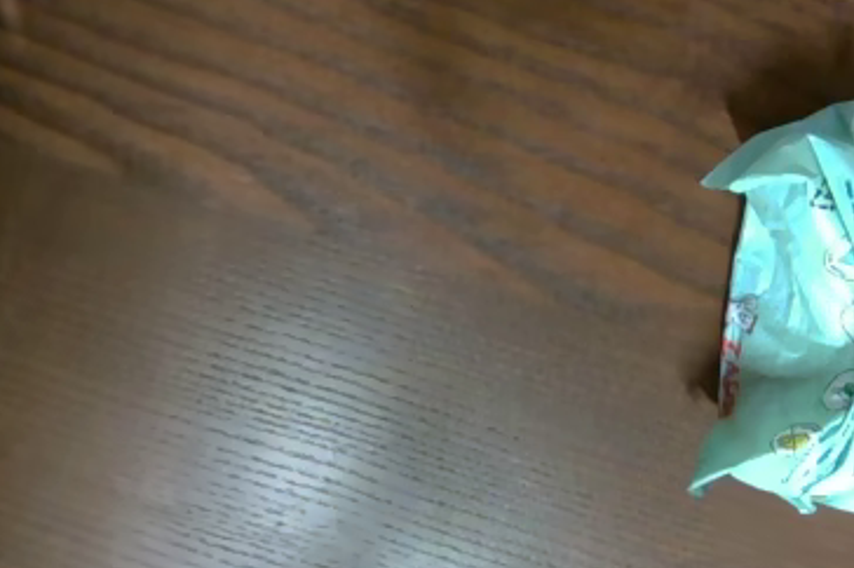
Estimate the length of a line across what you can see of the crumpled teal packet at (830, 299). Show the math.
Actual size ≈ 11.3 cm
Endpoints: (809, 513), (850, 102)
Apparent size = √((850 − 809)² + (513 − 102)²) = 413 px
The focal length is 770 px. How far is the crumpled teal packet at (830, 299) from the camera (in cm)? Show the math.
Depth = focal length × actual size ÷ apparent size = 770 × 11.3 ÷ 413 = 21.1 cm
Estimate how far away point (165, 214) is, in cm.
23.6
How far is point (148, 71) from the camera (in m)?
0.22
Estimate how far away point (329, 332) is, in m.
0.24
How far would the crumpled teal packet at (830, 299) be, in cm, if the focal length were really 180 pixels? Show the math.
Depth = focal length × actual size ÷ apparent size = 180 × 11.3 ÷ 413 = 4.9 cm
